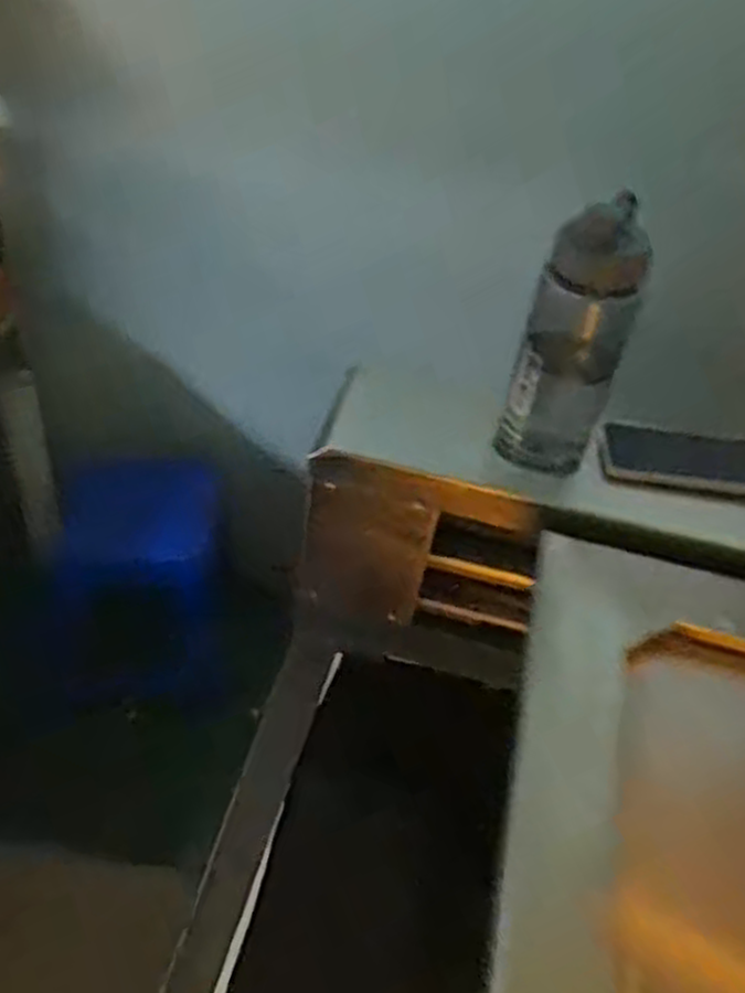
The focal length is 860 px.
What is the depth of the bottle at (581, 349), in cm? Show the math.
Edges: (624, 189), (544, 473)
Real span ≈ 27.4 cm
Span in pixels = √((624 - 544)² + (473 - 189)²) = 295 px
Distance from the camera = focal length · real span / span in pixels = 860 · 27.4 / 295 = 79.9 cm
